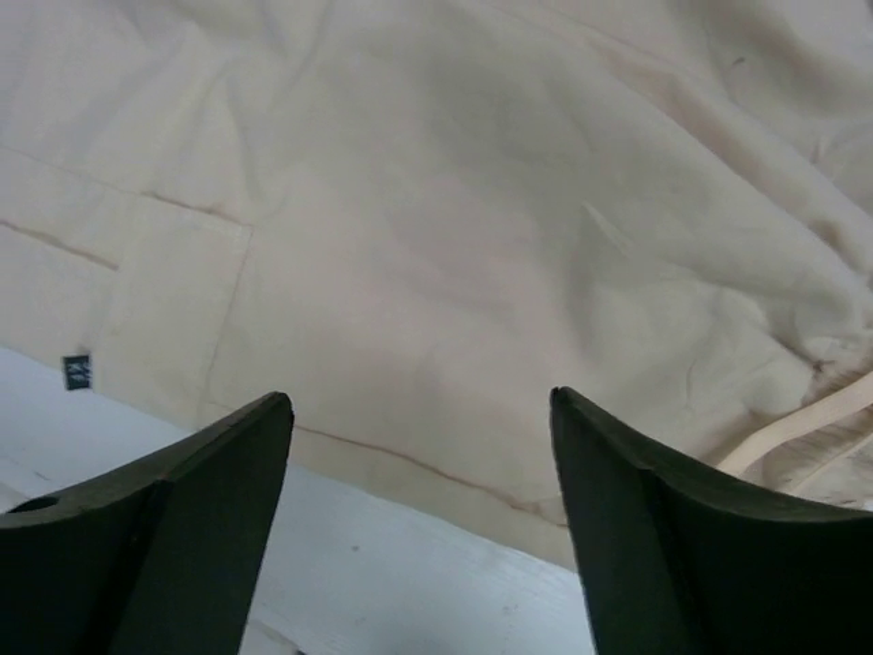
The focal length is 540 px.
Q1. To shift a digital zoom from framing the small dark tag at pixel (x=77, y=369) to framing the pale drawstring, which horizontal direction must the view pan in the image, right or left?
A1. Right.

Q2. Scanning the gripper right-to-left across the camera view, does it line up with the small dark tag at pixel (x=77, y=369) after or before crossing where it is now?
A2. After.

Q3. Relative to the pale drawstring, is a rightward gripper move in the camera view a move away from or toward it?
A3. Toward.

